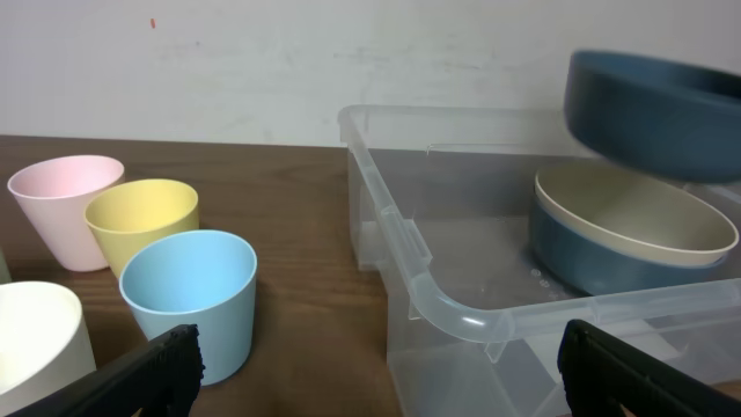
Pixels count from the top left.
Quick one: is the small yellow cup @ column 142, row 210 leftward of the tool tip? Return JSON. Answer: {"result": true}
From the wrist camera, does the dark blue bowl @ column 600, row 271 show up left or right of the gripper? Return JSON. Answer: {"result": "right"}
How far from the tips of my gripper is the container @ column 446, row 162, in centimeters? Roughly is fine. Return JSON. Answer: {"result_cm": 34}
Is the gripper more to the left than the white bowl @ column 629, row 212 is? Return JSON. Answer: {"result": true}
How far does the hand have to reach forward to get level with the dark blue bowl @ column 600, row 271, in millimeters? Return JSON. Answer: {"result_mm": 208}
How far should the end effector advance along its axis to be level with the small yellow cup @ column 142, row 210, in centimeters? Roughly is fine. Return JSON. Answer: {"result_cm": 21}
